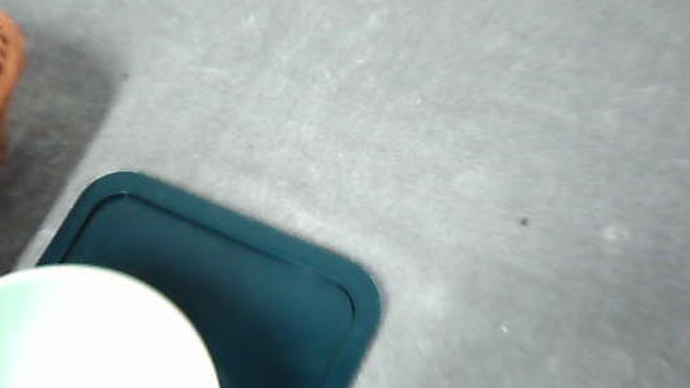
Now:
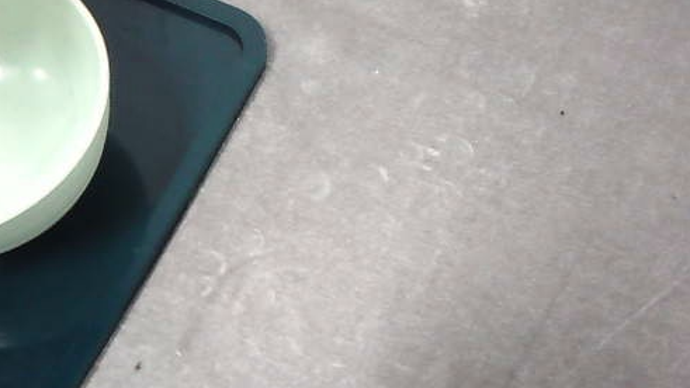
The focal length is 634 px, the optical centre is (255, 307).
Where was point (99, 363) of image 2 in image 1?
out of view
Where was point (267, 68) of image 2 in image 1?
[381, 323]
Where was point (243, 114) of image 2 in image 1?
[356, 378]
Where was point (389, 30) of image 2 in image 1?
[517, 272]
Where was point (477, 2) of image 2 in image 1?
[619, 234]
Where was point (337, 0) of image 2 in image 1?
[457, 237]
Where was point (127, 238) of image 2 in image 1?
out of view
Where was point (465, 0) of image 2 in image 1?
[606, 232]
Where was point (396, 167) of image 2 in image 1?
out of view
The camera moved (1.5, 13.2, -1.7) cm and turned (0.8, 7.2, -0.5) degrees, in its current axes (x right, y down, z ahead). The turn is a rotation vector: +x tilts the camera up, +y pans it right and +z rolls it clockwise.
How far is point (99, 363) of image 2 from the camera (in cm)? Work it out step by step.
Match in image 1: out of view, so can't triangulate
Depth by eye ~ 26.7 cm
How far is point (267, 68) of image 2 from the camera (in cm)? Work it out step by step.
Match in image 1: (381, 323)
Lens distortion: small
Without the rotation = (381, 323) rotated by (-0.8, -7.2, 0.5) degrees = (300, 332)
Shift in y = 332 - 68 = 264 px
Pixels from centre = 332 - 307 = 25 px
Depth = (focal length * move down - pixels from centre * move ahead) / shift = (634 * 13.2 - 25 * (-1.7)) / 264 = (8368.8 - (-42.5)) / 264 = 8411.3 / 264 = 31.9 cm
